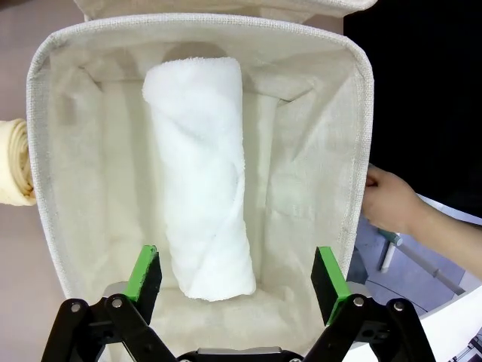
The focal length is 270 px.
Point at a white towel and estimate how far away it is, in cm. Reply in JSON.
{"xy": [199, 165], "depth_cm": 19.2}
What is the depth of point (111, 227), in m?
0.265
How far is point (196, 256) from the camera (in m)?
0.228
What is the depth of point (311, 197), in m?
0.243
